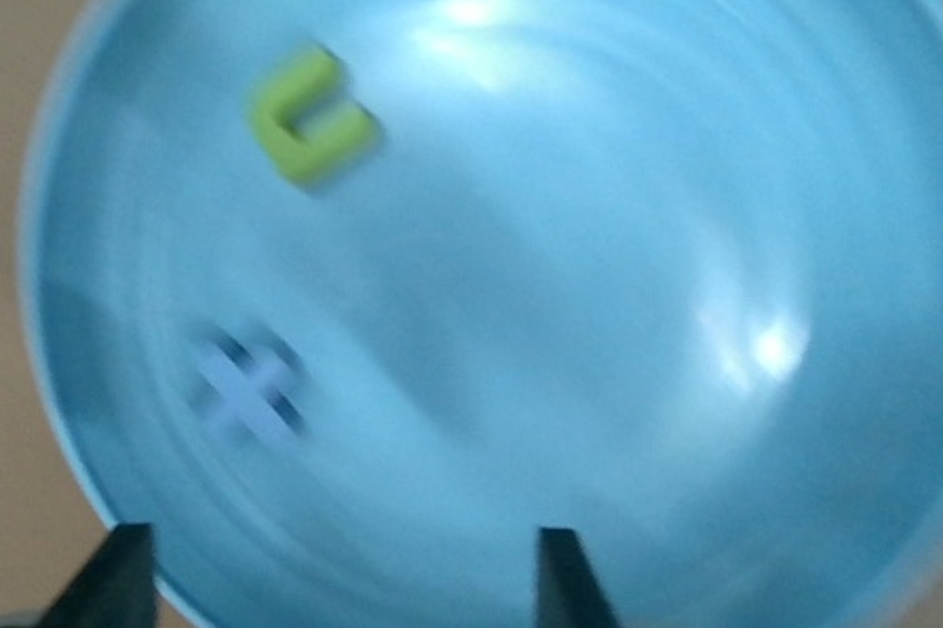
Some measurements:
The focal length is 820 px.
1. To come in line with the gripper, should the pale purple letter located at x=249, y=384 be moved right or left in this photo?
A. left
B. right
B
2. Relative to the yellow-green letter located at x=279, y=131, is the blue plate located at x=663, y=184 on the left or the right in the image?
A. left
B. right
B
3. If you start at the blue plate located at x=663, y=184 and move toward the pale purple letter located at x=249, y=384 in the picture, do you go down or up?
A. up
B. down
B
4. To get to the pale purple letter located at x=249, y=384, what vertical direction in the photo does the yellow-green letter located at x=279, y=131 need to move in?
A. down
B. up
A
